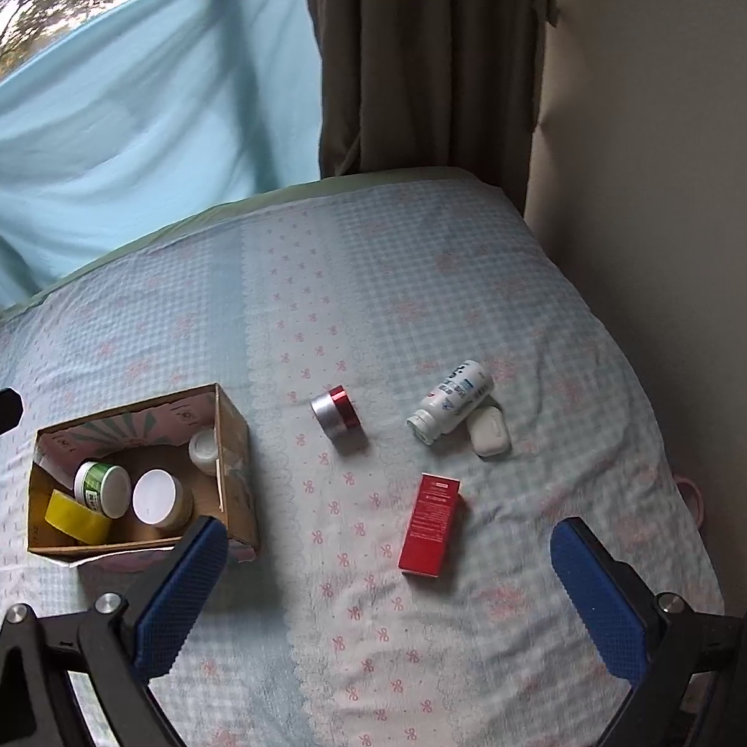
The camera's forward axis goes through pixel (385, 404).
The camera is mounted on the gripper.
(1) where is the white bottle relative to the camera? answer as x, y, z in millimeters, using x right, y down, z forward.
Solution: 73, -13, 420
(2) Taking the camera as the origin, where is the yellow tape roll? Express it as x, y, z in millimeters along x right, y down, z forward.
Solution: -373, 125, 328
